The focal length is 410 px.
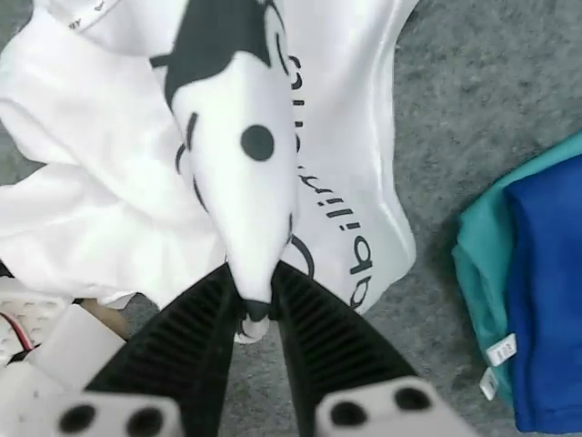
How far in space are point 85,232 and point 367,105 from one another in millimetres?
150

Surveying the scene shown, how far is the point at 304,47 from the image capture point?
18.7 cm

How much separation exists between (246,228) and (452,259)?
169 millimetres

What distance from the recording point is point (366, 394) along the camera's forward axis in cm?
7.8

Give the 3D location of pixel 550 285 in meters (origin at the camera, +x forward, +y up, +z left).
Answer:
(0.201, -0.035, -0.129)

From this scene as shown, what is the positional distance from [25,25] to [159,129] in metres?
0.073

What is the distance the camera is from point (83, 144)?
181mm

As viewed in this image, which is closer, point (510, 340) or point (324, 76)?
point (324, 76)

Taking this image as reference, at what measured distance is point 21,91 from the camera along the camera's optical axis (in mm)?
179

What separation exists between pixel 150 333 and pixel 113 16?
0.449 ft

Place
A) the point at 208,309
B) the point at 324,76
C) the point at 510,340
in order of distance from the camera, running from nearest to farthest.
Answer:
the point at 208,309, the point at 324,76, the point at 510,340

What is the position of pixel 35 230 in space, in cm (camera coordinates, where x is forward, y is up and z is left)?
(20.1, -0.8, 12.2)

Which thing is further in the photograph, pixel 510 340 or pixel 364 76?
pixel 510 340

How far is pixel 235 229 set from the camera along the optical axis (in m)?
0.114

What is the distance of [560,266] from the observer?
198 mm

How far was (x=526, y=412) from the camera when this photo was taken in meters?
0.248

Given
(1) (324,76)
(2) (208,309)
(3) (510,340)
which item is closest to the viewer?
(2) (208,309)

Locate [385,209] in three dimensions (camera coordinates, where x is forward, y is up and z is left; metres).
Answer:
(0.205, 0.002, -0.049)

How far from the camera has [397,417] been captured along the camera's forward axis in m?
0.073

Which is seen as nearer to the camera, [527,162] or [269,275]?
[269,275]

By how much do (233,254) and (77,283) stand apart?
0.417 feet

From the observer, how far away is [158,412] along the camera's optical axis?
0.239 feet

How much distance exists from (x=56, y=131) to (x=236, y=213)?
11.3 centimetres
